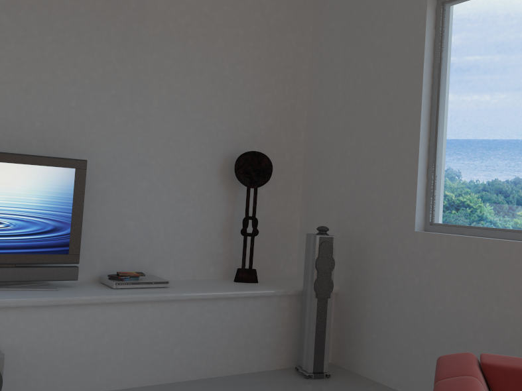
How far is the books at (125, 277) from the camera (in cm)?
442.0
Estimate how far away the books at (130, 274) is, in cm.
444.5
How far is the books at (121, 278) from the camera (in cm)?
441.7
